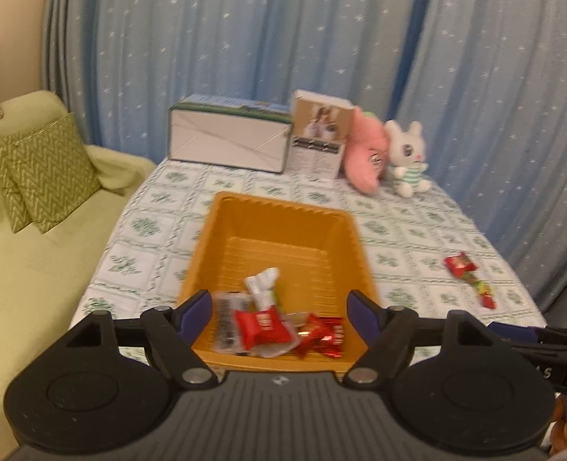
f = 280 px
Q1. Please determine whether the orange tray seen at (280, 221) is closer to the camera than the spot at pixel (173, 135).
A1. yes

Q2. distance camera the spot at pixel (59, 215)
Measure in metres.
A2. 0.83

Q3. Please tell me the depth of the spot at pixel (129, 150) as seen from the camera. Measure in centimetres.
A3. 112

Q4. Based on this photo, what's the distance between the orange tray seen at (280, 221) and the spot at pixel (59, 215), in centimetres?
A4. 94

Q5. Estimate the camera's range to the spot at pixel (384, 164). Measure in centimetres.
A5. 68

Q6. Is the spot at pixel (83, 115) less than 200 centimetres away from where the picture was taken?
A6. yes

